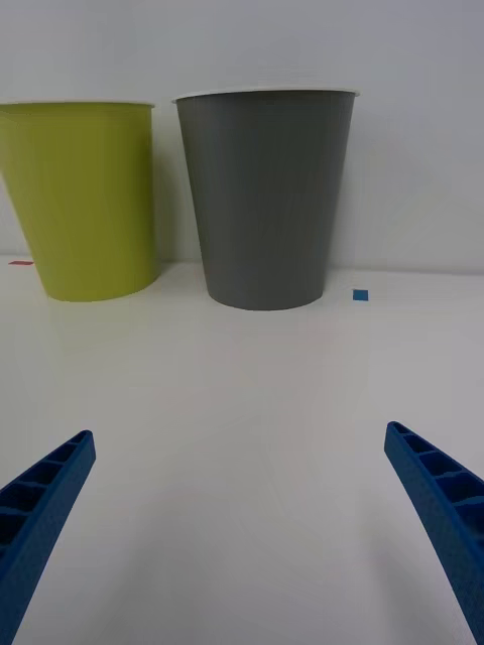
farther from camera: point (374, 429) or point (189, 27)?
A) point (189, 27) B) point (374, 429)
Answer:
A
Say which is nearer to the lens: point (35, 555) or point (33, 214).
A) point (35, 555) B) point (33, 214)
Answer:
A
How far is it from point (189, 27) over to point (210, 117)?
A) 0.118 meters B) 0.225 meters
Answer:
B
